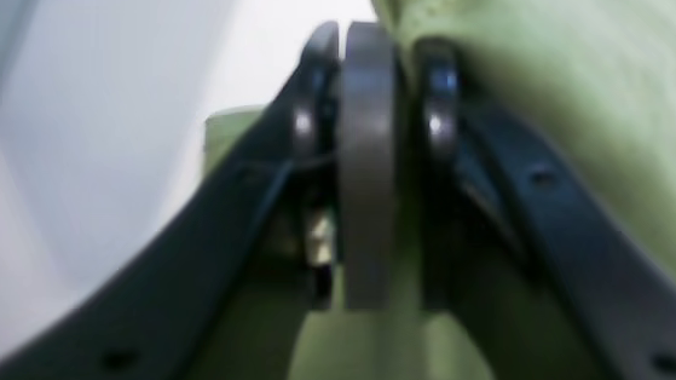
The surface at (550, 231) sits 7.2 centimeters from the camera.
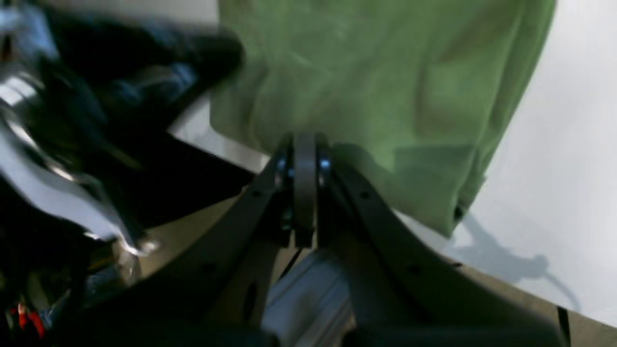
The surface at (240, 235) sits 6.7 centimeters from the camera.
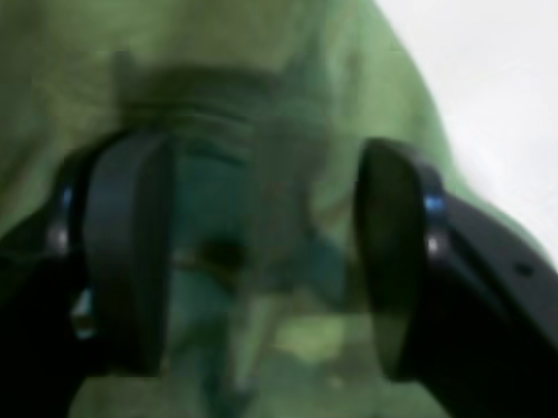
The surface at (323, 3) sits 11.0 centimeters from the camera.
